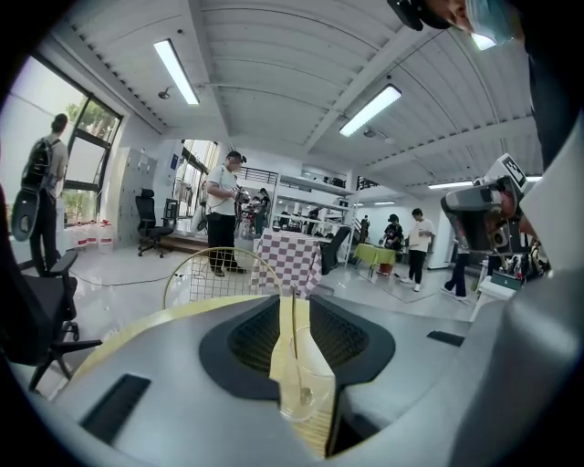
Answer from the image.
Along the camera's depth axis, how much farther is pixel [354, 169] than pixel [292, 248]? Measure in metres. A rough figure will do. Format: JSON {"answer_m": 2.5}
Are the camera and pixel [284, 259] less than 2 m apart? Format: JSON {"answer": true}
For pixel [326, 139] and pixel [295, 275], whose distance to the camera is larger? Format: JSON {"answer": "pixel [326, 139]"}
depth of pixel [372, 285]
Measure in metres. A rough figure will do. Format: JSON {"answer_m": 2.5}
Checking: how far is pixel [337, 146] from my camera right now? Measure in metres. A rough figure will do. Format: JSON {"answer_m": 3.3}
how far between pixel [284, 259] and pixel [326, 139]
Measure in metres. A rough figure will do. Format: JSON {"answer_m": 3.2}
